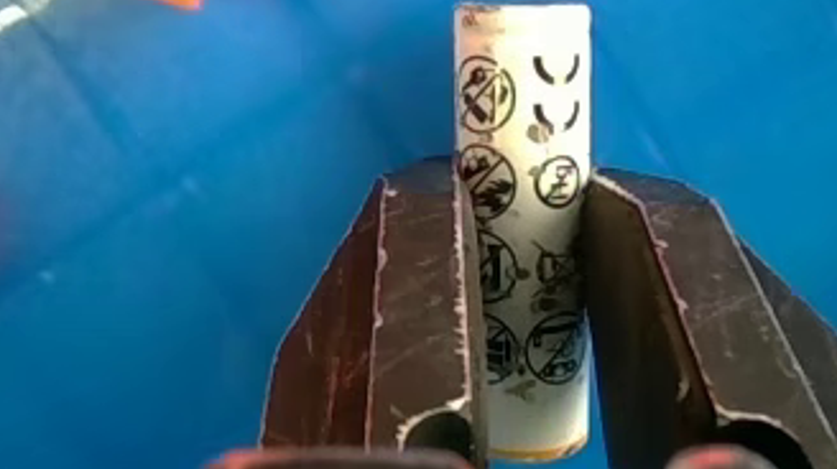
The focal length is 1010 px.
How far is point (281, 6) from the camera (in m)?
0.114
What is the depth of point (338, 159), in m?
0.116
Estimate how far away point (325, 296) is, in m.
0.081
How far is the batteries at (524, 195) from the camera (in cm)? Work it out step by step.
Real size ≈ 4.9 cm
Opposite edges: (524, 6), (524, 462)
Size in the image = 462 − 6 = 456 px
Distance from the camera = focal length × real size ÷ size in the image = 1010 × 4.9 ÷ 456 = 10.9 cm
